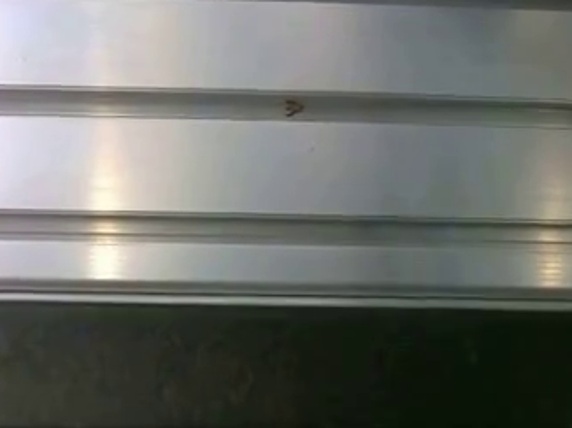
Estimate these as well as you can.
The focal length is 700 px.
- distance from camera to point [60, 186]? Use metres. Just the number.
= 0.229
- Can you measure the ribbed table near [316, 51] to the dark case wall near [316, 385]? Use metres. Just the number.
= 0.202
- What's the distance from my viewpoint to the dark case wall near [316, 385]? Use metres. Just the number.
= 0.043
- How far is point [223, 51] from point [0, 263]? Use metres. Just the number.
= 0.099
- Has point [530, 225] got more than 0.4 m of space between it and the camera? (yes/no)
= no
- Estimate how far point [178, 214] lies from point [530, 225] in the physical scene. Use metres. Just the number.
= 0.116
